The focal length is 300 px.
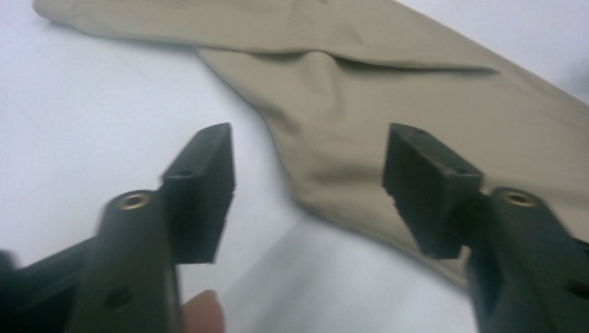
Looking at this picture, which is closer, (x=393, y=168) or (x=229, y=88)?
(x=393, y=168)

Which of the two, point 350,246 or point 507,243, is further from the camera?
point 350,246

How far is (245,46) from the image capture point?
0.21 metres

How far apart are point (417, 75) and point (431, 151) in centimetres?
15.2

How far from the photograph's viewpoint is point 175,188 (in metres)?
0.08

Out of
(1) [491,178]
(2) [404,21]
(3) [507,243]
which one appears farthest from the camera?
(2) [404,21]

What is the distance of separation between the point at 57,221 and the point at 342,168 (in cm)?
13.4

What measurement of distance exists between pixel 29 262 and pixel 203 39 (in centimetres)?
15.9

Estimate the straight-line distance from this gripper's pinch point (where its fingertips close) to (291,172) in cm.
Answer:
4.6

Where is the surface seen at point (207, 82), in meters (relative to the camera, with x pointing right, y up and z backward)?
(-0.056, 0.055, -0.195)

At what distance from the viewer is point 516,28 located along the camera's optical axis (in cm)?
27.5

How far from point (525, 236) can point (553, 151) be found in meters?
0.17

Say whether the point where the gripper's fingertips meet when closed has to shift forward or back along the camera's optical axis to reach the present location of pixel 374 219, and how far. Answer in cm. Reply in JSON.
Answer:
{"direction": "forward", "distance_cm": 3.1}

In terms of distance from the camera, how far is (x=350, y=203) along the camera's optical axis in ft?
0.47

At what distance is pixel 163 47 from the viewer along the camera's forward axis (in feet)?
0.69

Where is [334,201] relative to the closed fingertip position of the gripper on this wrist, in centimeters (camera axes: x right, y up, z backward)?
(1.4, -2.1, -3.5)

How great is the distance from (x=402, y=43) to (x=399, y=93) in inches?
2.30

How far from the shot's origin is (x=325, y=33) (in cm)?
22.7

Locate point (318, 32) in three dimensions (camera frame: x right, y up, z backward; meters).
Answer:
(0.018, 0.101, -0.226)

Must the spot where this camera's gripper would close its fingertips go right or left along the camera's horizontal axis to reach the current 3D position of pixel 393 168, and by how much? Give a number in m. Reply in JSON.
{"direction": "right", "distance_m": 0.028}

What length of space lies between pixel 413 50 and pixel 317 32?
0.242 ft

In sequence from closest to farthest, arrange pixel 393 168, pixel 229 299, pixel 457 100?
pixel 393 168 < pixel 229 299 < pixel 457 100

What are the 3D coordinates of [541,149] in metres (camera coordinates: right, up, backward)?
(0.155, 0.011, -0.188)

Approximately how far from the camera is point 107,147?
0.521 feet

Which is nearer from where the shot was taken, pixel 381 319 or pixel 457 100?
pixel 381 319

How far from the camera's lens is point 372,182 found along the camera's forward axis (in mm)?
156

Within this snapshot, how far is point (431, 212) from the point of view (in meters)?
0.08
